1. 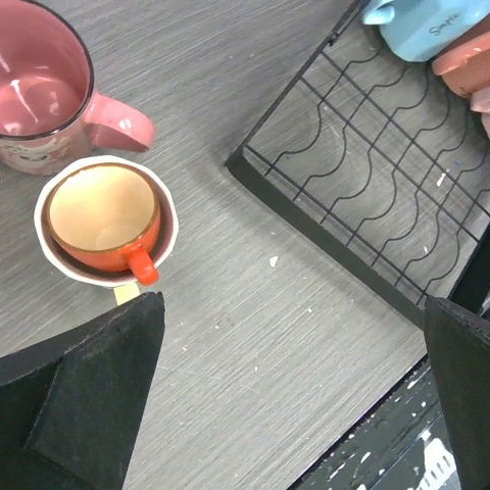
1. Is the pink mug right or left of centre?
Left
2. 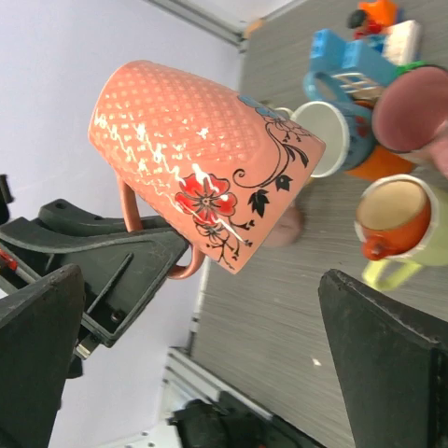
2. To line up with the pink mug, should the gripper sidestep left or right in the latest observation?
Right
